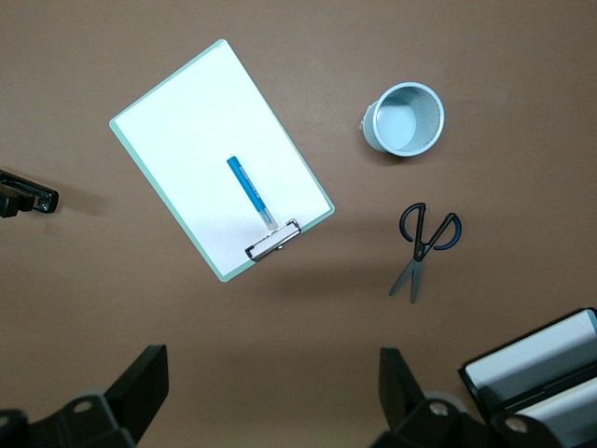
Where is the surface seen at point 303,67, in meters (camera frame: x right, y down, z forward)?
(0.004, -0.235, 0.535)

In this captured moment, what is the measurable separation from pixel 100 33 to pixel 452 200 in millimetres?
592

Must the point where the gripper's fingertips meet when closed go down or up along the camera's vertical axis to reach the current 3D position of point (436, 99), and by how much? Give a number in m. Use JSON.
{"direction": "up", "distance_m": 0.216}

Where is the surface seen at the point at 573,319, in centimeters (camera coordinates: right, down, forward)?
(43.6, 15.0, 57.2)

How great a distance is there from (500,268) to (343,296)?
256 mm

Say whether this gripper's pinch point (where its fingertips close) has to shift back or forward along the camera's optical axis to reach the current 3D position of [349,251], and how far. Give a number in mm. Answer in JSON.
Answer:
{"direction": "forward", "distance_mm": 417}

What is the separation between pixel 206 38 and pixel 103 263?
39.4 centimetres

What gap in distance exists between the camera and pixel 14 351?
62.6 cm

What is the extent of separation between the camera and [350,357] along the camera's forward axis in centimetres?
61.2

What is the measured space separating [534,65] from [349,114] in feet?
0.913

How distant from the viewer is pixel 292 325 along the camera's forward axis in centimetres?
60.4

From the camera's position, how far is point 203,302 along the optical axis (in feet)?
1.975

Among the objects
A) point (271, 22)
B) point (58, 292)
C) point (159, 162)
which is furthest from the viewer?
point (58, 292)

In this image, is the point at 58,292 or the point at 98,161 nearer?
the point at 98,161

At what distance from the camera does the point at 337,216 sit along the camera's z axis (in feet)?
1.874

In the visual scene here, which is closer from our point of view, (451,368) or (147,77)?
(147,77)

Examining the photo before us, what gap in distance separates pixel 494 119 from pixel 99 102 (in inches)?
23.76

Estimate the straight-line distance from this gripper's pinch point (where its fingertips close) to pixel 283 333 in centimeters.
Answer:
46.1

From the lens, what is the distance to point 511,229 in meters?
0.567

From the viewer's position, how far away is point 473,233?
570 millimetres

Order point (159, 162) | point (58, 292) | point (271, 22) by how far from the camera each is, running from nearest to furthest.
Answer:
point (271, 22), point (159, 162), point (58, 292)

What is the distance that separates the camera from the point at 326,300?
595 millimetres

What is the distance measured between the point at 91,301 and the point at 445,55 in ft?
2.253

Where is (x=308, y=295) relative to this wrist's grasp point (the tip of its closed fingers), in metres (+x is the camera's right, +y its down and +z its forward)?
(0.023, 0.055, 0.431)

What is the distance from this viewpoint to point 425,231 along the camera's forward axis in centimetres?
57.1

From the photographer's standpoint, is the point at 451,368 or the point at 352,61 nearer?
the point at 352,61

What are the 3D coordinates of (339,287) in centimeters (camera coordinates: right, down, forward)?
(6.3, 10.0, 59.1)
